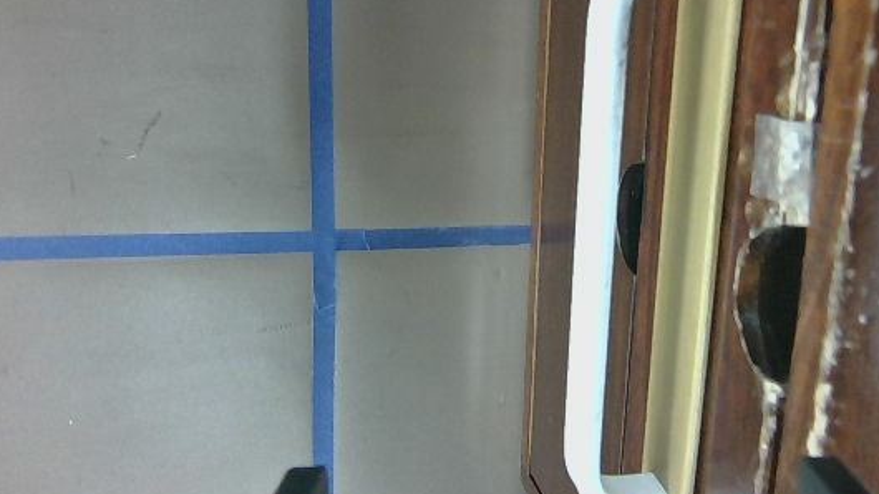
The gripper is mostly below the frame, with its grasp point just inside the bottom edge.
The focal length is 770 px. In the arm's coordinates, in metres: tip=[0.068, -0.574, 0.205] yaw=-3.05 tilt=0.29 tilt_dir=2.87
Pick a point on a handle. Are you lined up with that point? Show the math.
Handle: at (660, 491)
Where the gripper would land: (403, 235)
Gap right in the picture: about 0.052 m
Gap up in the picture: about -0.047 m
Picture right, in the arm's axes = (cos(yaw), sin(yaw)) = (cos(-3.05), sin(-3.05)) = (-0.996, -0.091)
Picture up, in the arm's axes = (-sin(yaw), cos(yaw)) = (0.091, -0.996)
Move = gap right * picture right + gap up * picture up = 0.052 * (-0.996, -0.091) + (-0.047) * (0.091, -0.996) = (-0.056, 0.042) m
New position = tip + move = (0.068, -0.574) + (-0.056, 0.042) = (0.012, -0.532) m
Distance to move = sqrt((-0.056)^2 + 0.042^2) = 0.070 m
Lined up (within 0.02 m)? 0.070 >= 0.02, so no
